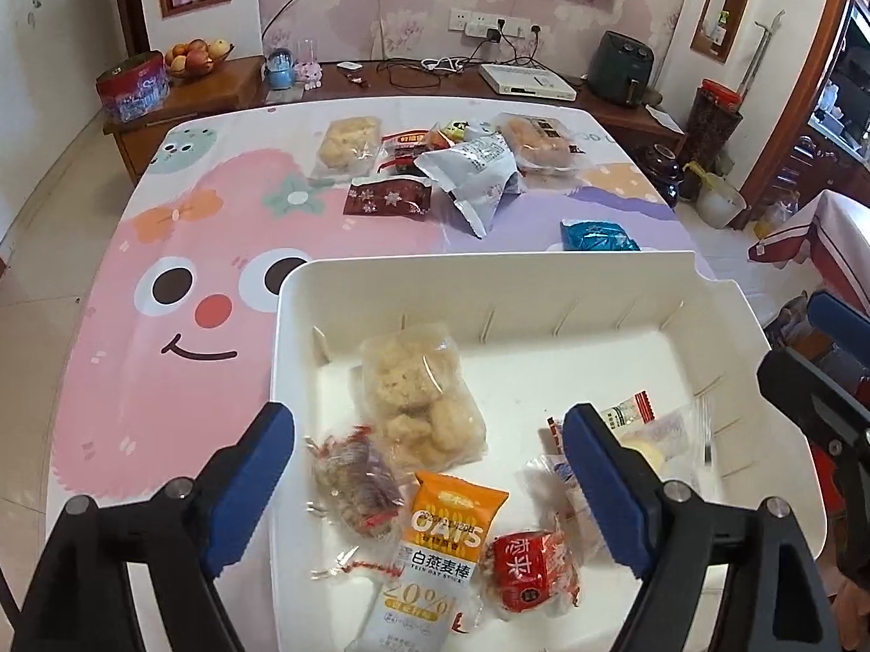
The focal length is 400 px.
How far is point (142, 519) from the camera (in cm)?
5.7
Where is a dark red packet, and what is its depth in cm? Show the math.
Position in the image: (370, 194)
Endpoints: (348, 194), (430, 196)
Span in the image = sqrt((430 - 348)^2 + (196 - 194)^2) = 82 px
True span ≈ 8.1 cm
Distance = focal length * true span / span in the image = 400 * 8.1 / 82 = 39.5 cm
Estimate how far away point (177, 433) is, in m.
0.23
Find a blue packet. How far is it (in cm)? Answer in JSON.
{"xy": [581, 236], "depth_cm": 34.9}
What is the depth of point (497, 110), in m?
0.53
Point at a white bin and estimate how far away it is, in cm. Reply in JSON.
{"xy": [595, 328], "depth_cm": 29.7}
